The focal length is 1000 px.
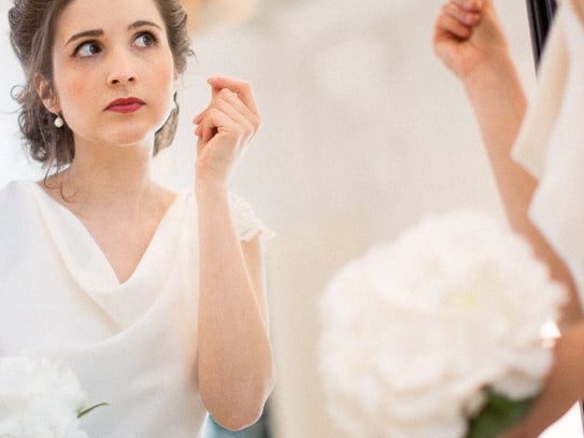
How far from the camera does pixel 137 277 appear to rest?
1522 mm

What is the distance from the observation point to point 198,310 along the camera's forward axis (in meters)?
1.52

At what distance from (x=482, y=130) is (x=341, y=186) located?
0.55 metres

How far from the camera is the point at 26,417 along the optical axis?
1.22 metres

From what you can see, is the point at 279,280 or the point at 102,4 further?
the point at 279,280

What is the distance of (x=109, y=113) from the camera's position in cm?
152

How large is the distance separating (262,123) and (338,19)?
24cm

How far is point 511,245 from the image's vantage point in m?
0.95

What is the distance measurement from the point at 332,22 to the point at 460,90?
0.26 m

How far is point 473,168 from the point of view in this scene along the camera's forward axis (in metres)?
1.84

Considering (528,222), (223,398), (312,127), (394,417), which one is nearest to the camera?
(394,417)

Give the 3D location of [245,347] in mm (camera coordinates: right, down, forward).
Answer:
(-68, 185, 1468)

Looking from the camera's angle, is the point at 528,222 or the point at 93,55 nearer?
the point at 528,222

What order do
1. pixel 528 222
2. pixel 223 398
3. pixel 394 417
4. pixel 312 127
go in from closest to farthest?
pixel 394 417, pixel 528 222, pixel 223 398, pixel 312 127

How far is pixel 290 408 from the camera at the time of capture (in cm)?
183

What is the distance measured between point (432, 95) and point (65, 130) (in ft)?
2.19

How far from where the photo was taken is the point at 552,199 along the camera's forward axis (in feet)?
3.39

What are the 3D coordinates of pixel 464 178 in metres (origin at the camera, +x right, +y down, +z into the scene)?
(0.31, -0.08, 1.85)

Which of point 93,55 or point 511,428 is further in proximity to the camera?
point 93,55

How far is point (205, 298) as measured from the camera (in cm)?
148

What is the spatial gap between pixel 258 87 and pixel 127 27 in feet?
1.22

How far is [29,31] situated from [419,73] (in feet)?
2.32

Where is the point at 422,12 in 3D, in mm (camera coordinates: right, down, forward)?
(237, -379, 1852)
